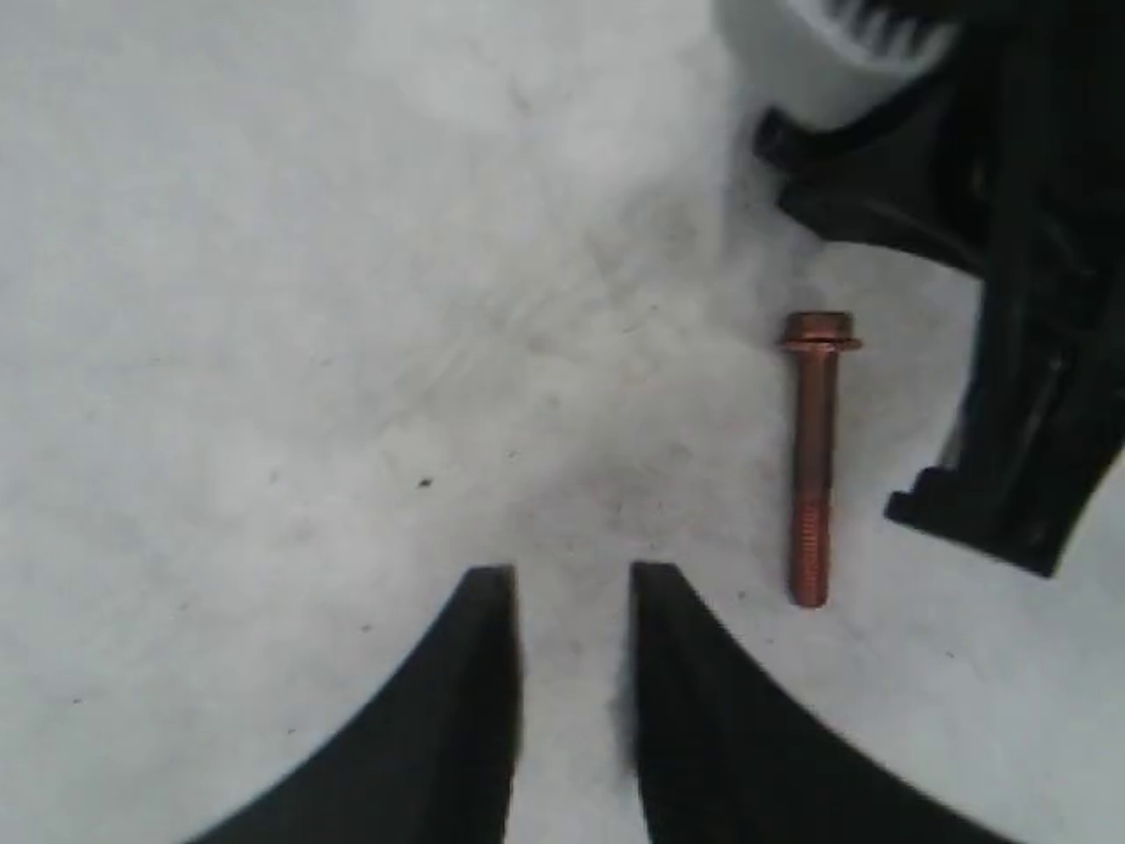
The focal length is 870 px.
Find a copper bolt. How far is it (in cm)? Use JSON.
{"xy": [812, 461], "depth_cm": 23.6}
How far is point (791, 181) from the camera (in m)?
0.23
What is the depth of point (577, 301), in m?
0.22
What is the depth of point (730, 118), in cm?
23.4
